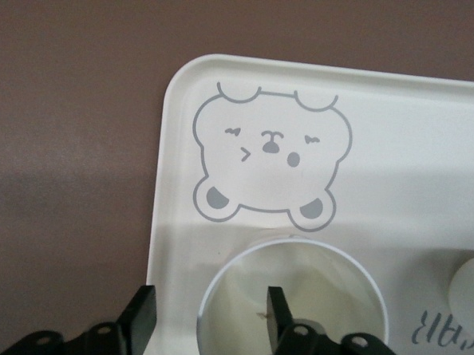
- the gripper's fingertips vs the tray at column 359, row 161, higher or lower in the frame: lower
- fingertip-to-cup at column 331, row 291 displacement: right: 70mm, up: 3mm, forward: 18mm
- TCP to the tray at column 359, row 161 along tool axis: 45mm
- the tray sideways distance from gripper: right: 95mm
